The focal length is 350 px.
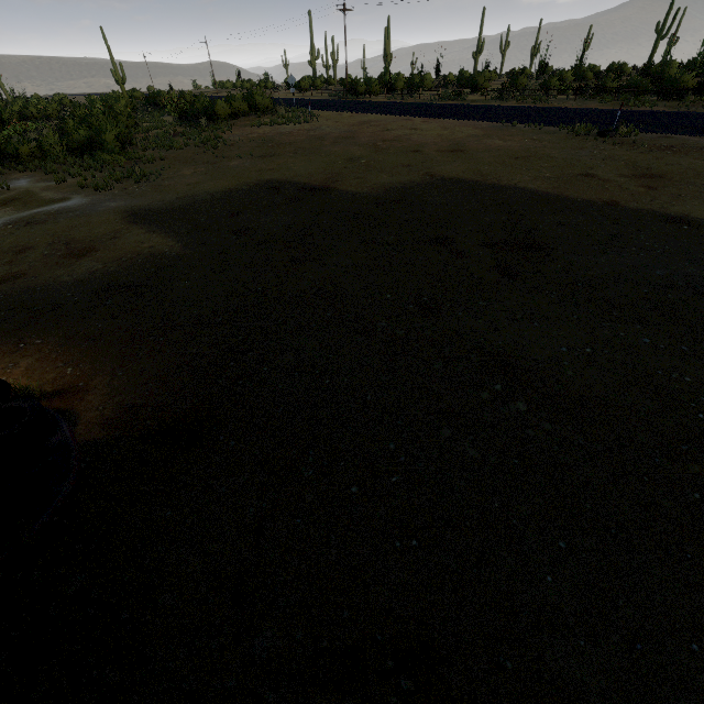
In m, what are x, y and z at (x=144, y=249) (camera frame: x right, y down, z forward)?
(-4.80, -2.38, 8.16)

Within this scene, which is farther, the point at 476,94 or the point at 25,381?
the point at 476,94

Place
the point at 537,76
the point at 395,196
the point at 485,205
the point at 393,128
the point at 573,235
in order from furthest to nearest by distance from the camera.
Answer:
the point at 537,76 → the point at 393,128 → the point at 395,196 → the point at 485,205 → the point at 573,235

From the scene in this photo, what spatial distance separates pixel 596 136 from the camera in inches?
604

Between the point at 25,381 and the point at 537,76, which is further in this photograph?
the point at 537,76

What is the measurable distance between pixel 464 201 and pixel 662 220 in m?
4.44

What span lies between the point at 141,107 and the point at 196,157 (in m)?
41.4

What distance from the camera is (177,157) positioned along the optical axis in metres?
18.1

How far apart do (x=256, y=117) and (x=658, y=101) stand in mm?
27765

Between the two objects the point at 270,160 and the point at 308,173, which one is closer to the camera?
the point at 308,173

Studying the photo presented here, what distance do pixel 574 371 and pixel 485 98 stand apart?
116 feet

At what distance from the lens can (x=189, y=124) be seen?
1097 inches

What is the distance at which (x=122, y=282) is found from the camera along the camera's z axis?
686 centimetres

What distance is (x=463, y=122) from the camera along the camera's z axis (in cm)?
2052

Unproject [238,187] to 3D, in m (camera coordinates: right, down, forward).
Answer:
(-4.04, -5.83, 12.48)

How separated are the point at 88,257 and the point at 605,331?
10166mm

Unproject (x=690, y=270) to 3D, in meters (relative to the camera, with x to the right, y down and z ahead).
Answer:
(5.83, -1.41, 6.06)

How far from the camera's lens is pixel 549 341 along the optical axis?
4.75 meters

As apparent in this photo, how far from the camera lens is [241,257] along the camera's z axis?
7.61m

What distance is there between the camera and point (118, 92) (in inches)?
2302

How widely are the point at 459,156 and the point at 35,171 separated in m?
20.4

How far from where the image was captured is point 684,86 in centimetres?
2266

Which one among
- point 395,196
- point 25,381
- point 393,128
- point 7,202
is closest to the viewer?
point 25,381
